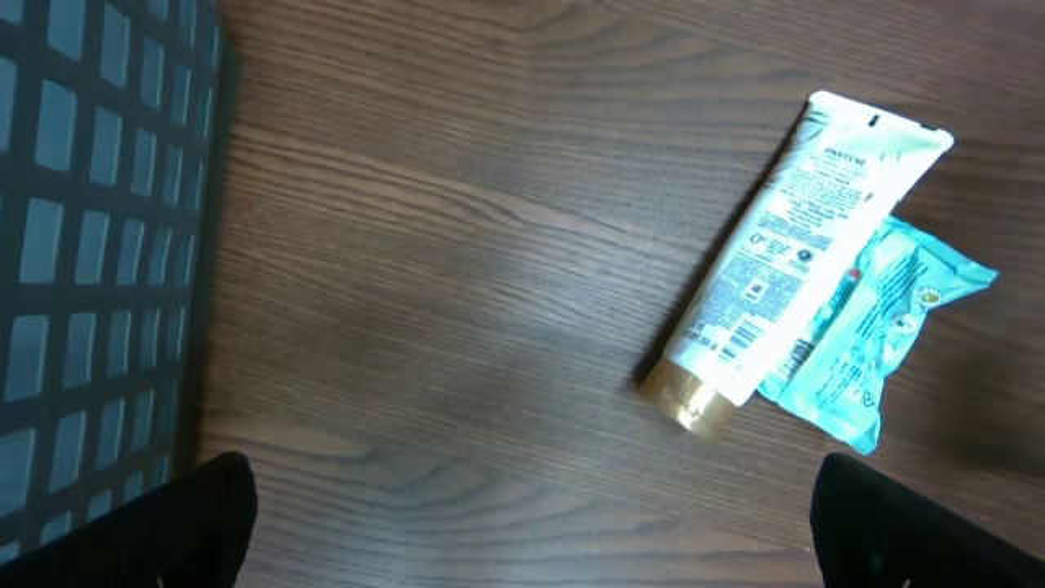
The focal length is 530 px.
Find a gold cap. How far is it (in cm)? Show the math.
Location: (676, 391)
Edge pixels: (651, 374), (726, 426)
Size in the image = √((726 − 651)² + (426 − 374)²) = 91 px
True size ≈ 4.6 cm
Distance = focal length × true size / size in the image = 530 × 4.6 / 91 = 26.8 cm
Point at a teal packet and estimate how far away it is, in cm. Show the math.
Location: (908, 275)
Edge pixels: (813, 422), (940, 242)
Size in the image = √((940 − 813)² + (422 − 242)²) = 220 px
True size ≈ 11.7 cm
Distance = focal length × true size / size in the image = 530 × 11.7 / 220 = 28.2 cm
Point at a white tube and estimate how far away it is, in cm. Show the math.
Location: (861, 154)
Edge pixels: (654, 403), (887, 112)
Size in the image = √((887 − 654)² + (403 − 112)²) = 373 px
True size ≈ 20.8 cm
Distance = focal length × true size / size in the image = 530 × 20.8 / 373 = 29.6 cm
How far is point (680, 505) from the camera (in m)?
0.32
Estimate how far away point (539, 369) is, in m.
0.31
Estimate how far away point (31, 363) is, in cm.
16.6
